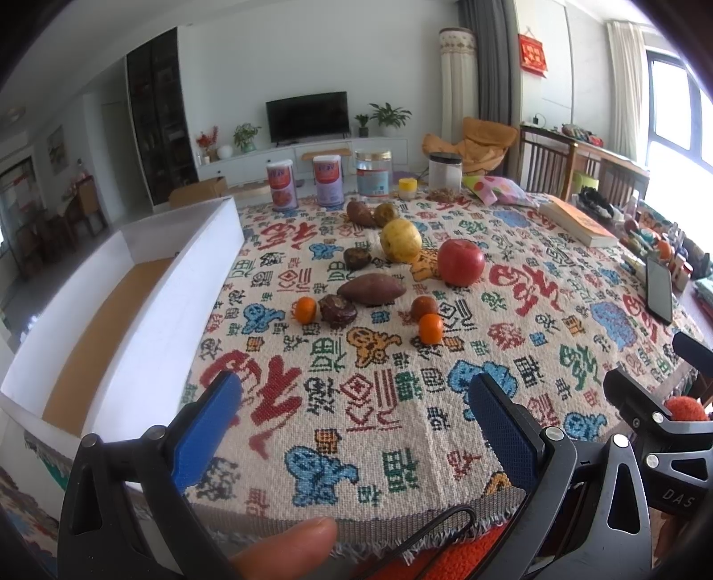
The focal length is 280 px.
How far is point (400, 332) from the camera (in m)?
0.311
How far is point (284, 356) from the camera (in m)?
0.295
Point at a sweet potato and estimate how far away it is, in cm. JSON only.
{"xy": [370, 288], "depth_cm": 33.3}
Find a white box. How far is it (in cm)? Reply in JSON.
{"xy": [137, 393], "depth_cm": 17.9}
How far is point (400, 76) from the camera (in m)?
2.277
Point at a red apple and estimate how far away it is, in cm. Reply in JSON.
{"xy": [461, 260], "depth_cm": 34.4}
